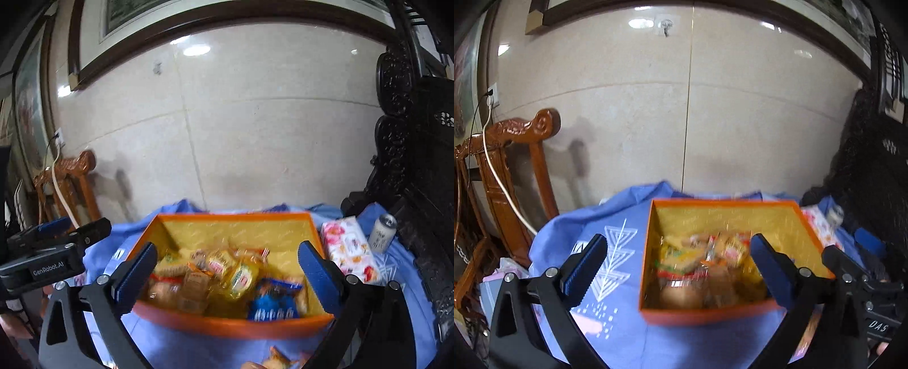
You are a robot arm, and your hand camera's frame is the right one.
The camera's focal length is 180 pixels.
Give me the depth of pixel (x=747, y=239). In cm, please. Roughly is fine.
about 38 cm

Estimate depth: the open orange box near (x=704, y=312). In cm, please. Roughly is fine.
about 17 cm

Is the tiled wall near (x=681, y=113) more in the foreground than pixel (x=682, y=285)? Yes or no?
no

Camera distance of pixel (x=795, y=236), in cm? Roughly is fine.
about 33 cm

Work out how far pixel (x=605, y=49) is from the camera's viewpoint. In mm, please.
about 274 mm

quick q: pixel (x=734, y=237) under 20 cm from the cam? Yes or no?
no

